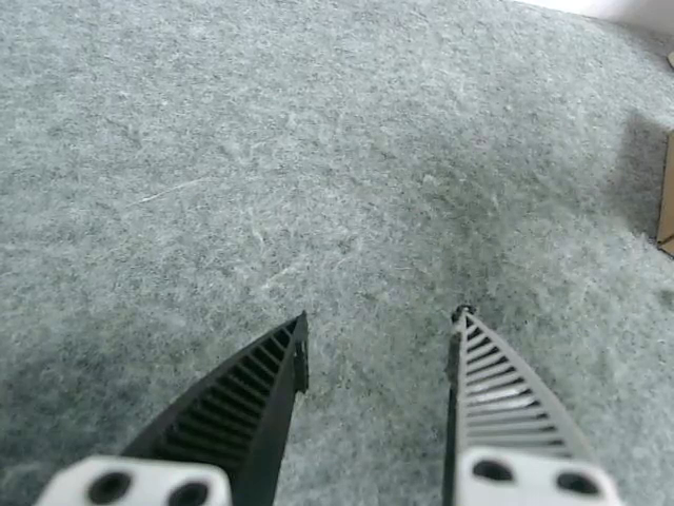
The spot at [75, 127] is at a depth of 8.8 inches.
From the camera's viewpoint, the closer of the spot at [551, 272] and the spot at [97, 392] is the spot at [97, 392].
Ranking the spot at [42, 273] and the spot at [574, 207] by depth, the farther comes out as the spot at [574, 207].
